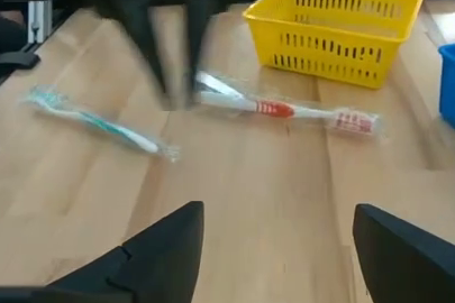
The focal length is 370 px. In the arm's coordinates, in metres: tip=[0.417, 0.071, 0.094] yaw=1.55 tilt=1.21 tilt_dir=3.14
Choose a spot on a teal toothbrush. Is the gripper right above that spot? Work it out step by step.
Teal toothbrush: pixel (97, 119)
Where the gripper would land: below the picture
Error right in the picture ≈ -0.148 m
Error up in the picture ≈ 0.184 m
Picture right, in the arm's axes = (cos(yaw), sin(yaw)) = (cos(1.55), sin(1.55)) = (0.021, 1.000)
Picture up, in the arm's axes = (-sin(yaw), cos(yaw)) = (-1.000, 0.021)
Move = error right × picture right + error up × picture up = -0.148 × (0.021, 1.000) + 0.184 × (-1.000, 0.021) = (-0.187, -0.144) m
Target = tip + move = (0.417, 0.071) + (-0.187, -0.144) = (0.230, -0.073) m
Distance to move = √((-0.187)² + (-0.144)²) = 0.236 m
Lined up (within 0.02 m)? 0.236 ≥ 0.02, so no
